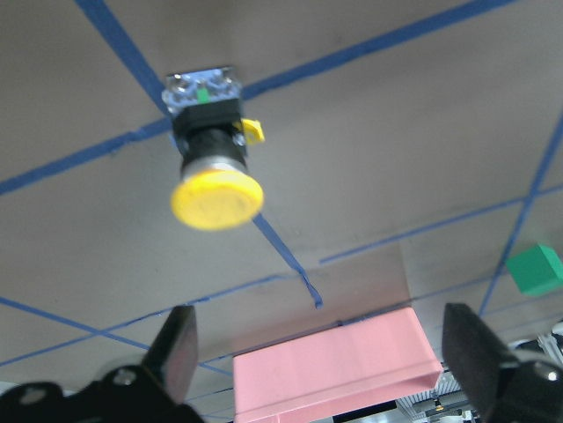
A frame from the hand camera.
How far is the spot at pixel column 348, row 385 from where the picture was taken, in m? 0.589 meters
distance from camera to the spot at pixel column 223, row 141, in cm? 17.6 centimeters
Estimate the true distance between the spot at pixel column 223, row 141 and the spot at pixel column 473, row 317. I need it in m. 0.117 meters
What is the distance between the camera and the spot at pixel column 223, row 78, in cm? 20.3 centimeters
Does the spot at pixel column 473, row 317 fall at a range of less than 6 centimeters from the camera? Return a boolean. false
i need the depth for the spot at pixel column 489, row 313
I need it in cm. 76.5 centimeters
